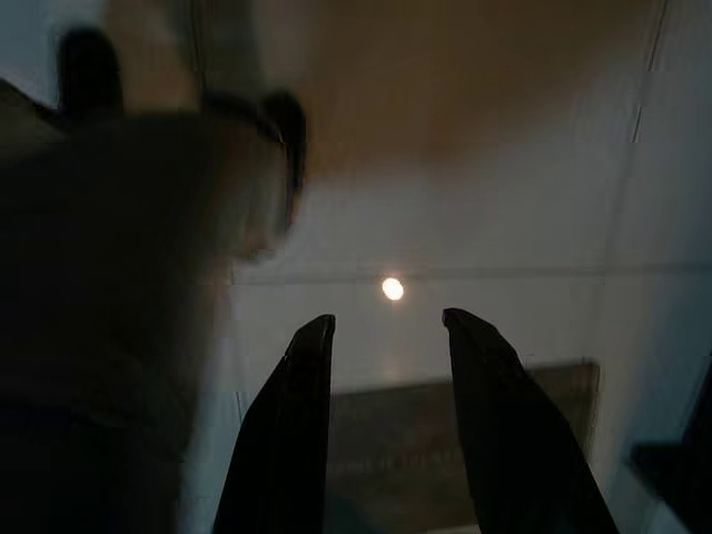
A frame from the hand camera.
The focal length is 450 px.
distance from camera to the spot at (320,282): 68.4 cm
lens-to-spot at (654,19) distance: 57.6 cm
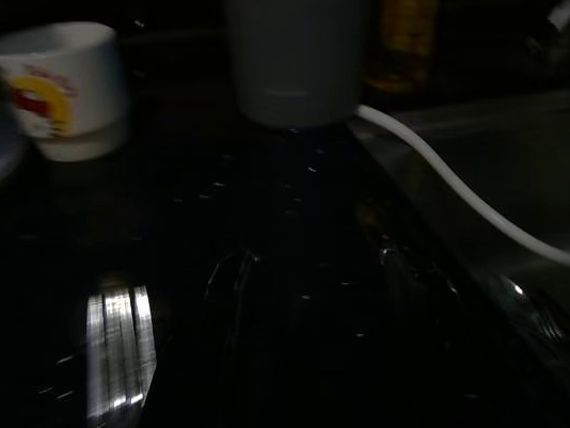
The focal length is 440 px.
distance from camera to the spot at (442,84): 43.5 cm
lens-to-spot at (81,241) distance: 25.6 cm
